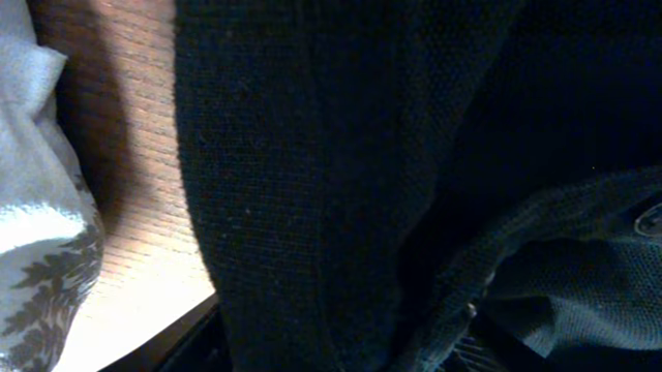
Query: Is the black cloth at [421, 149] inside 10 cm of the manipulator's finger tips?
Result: yes
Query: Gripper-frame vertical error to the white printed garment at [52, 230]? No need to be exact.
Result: 4 cm up
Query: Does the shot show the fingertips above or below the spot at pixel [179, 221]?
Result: below
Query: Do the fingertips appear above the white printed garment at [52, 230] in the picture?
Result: no
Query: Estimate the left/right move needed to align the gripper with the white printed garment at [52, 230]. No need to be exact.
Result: 5 cm to the left
